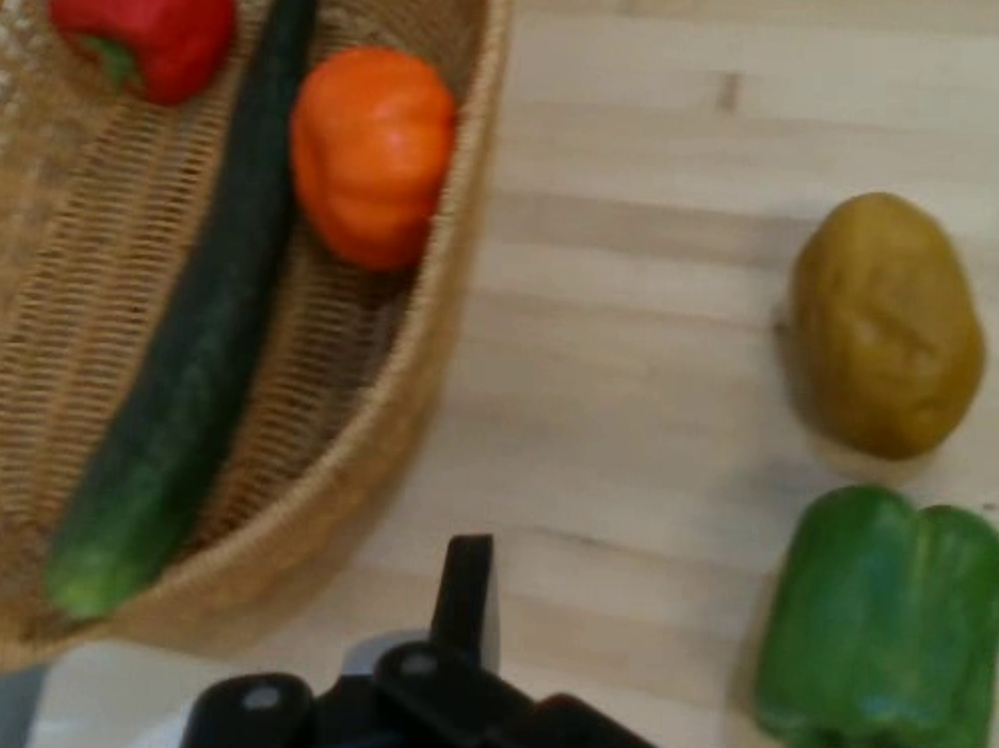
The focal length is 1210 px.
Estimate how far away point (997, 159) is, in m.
0.471
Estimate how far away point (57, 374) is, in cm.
51.0
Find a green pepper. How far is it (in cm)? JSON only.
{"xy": [885, 626], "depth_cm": 34.8}
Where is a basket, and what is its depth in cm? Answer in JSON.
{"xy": [436, 339], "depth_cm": 42.7}
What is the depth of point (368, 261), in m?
0.461
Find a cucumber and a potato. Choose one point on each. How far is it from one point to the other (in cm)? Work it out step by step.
Cucumber: at (195, 361), depth: about 40.9 cm
Potato: at (885, 325), depth: about 39.0 cm
Offset in the image plane: about 22.7 cm
Depth offset = 40.9 - 39.0 = 1.9 cm
Distance = sqrt(offset in the image plane^2 + depth offset^2) = sqrt(22.7^2 + 1.9^2) = 22.8 cm
